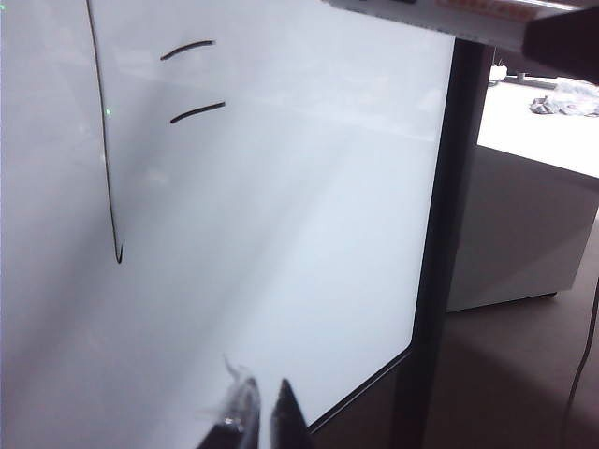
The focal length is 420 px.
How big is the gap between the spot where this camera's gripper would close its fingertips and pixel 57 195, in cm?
13.6

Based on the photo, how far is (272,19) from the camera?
0.712ft

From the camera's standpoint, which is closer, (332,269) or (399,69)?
(399,69)

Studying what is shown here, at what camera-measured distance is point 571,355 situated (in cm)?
133.3

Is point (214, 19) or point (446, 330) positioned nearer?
point (214, 19)

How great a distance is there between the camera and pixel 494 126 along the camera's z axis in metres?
0.950

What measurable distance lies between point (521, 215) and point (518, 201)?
0.060 m

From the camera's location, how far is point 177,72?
0.194 metres

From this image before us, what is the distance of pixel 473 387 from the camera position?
4.055 feet

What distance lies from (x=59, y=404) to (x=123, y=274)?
72mm

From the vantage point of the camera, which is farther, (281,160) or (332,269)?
(332,269)

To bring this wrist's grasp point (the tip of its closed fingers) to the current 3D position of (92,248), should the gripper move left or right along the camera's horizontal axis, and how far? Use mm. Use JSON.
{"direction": "left", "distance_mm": 89}

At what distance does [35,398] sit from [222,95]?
17.1cm

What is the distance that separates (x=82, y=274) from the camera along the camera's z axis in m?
0.197

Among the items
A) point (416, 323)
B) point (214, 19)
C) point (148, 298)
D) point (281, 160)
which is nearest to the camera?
point (214, 19)

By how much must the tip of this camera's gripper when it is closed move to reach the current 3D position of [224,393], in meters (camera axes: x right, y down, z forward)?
(-0.048, 0.078, 0.199)

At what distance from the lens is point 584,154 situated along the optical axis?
77.0 centimetres

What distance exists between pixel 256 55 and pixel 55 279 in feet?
0.469

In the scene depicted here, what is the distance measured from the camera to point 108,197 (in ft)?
0.631

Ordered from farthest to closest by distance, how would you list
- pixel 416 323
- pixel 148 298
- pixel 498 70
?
pixel 498 70 → pixel 416 323 → pixel 148 298

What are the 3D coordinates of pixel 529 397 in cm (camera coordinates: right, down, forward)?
(62.3, 48.2, 120.0)

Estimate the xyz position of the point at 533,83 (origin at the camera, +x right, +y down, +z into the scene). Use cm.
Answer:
(70.9, -44.7, 134.2)

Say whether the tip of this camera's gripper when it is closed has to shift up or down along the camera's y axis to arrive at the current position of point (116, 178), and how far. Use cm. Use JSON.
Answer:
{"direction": "up", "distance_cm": 5.9}

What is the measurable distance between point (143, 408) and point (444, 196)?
29.5 cm

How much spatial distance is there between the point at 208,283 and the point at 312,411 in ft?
0.649

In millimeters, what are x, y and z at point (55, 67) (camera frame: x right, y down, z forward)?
(-96, -60, 162)

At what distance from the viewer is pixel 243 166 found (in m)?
0.237
